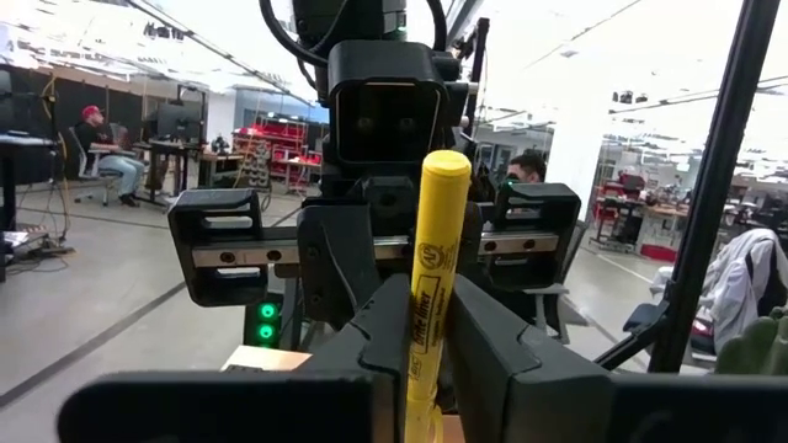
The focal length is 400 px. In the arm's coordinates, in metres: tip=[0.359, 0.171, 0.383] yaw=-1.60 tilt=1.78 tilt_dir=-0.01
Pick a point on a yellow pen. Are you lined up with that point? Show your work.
Yellow pen: pixel (434, 308)
Where the gripper would land if lowered vertically: (418, 406)
Gap right in the image ≈ -0.002 m
Gap up in the image ≈ -0.016 m (measured parallel to the ground, though from here the point appears above the landing spot)
Image right, in the arm's axes = (cos(yaw), sin(yaw)) = (cos(-1.60), sin(-1.60)) = (-0.029, -1.000)
Image up, in the arm's axes = (-sin(yaw), cos(yaw)) = (1.000, -0.029)
Move = gap right × image right + gap up × image up = -0.002 × (-0.029, -1.000) + (-0.016) × (1.000, -0.029) = (-0.016, 0.002) m
Target = tip + move = (0.359, 0.171) + (-0.016, 0.002) = (0.343, 0.173) m
Distance to move = √((-0.016)² + 0.002²) = 0.016 m
Lined up (within 0.02 m)? 0.016 < 0.02, so yes
